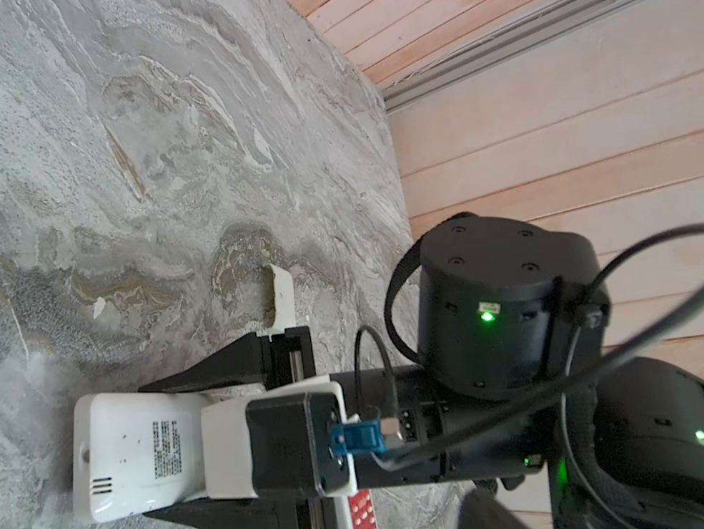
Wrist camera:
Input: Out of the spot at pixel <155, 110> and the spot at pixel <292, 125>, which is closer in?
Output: The spot at pixel <155, 110>.
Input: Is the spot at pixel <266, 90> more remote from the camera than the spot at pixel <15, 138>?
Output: Yes.
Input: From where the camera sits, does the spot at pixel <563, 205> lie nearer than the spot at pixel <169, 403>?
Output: No.
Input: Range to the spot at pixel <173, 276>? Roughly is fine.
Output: ~31 cm.
